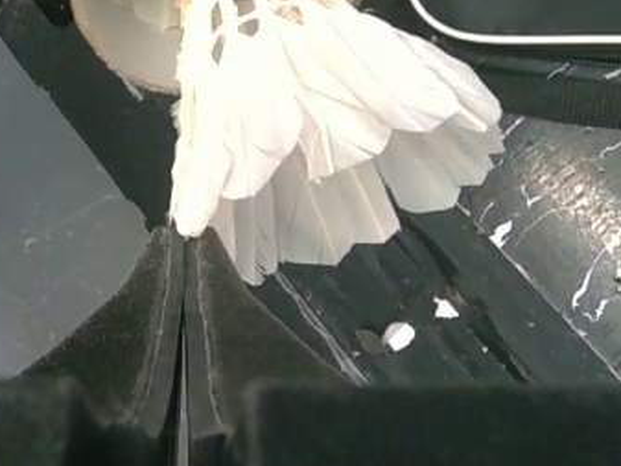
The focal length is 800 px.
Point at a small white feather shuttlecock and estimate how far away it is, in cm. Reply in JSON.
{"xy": [338, 118], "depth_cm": 13.4}
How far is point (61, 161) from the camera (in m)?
0.535
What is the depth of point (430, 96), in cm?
13.7
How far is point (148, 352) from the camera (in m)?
0.084
